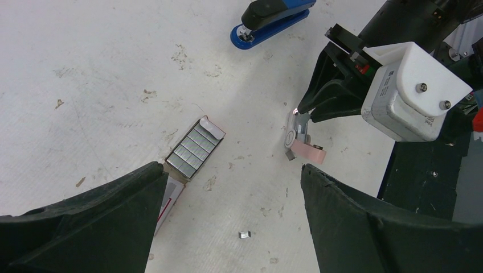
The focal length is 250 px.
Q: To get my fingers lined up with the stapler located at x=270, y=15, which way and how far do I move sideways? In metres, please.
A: 0.042m to the right, approximately.
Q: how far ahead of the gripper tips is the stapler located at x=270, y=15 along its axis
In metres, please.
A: About 0.243m.
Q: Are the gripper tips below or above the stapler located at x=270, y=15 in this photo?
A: The gripper tips appear below the stapler located at x=270, y=15 in the photo.
